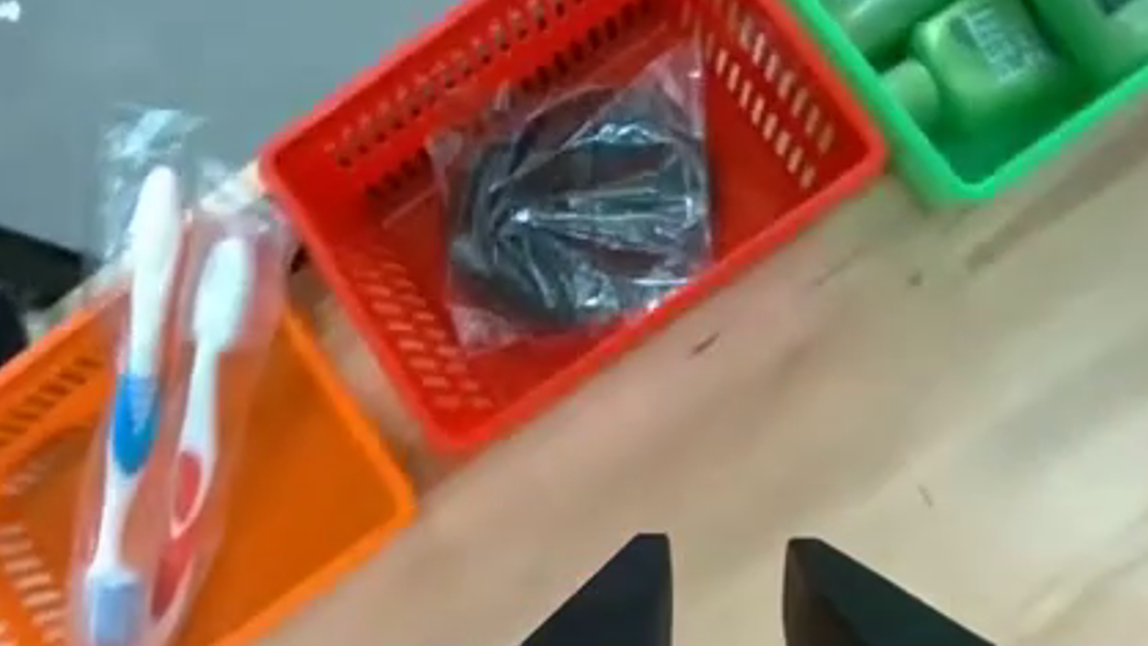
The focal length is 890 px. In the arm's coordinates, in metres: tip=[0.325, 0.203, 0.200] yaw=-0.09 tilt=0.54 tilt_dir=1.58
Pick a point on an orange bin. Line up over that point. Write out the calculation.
Orange bin: at (9, 567)
Where the gripper would land: (713, 603)
Error right in the image ~ -0.238 m
Error up in the image ~ 0.011 m
Image right, in the arm's axes = (cos(yaw), sin(yaw)) = (cos(-0.09), sin(-0.09)) = (0.996, -0.090)
Image up, in the arm's axes = (-sin(yaw), cos(yaw)) = (0.090, 0.996)
Move = error right * image right + error up * image up = -0.238 * (0.996, -0.090) + 0.011 * (0.090, 0.996) = (-0.236, 0.032) m
Goal = tip + move = (0.325, 0.203) + (-0.236, 0.032) = (0.089, 0.235) m
Length of the move = sqrt((-0.236)**2 + 0.032**2) = 0.238 m
Lined up to begin with (within 0.02 m)? 0.238 >= 0.02, so no
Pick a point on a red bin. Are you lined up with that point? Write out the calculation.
Red bin: at (578, 180)
Where the gripper would land: (713, 603)
Error right in the image ~ -0.042 m
Error up in the image ~ 0.136 m
Image right, in the arm's axes = (cos(yaw), sin(yaw)) = (cos(-0.09), sin(-0.09)) = (0.996, -0.090)
Image up, in the arm's axes = (-sin(yaw), cos(yaw)) = (0.090, 0.996)
Move = error right * image right + error up * image up = -0.042 * (0.996, -0.090) + 0.136 * (0.090, 0.996) = (-0.030, 0.139) m
Goal = tip + move = (0.325, 0.203) + (-0.030, 0.139) = (0.295, 0.342) m
Length of the move = sqrt((-0.030)**2 + 0.139**2) = 0.142 m
Lined up (within 0.02 m)? 0.142 >= 0.02, so no
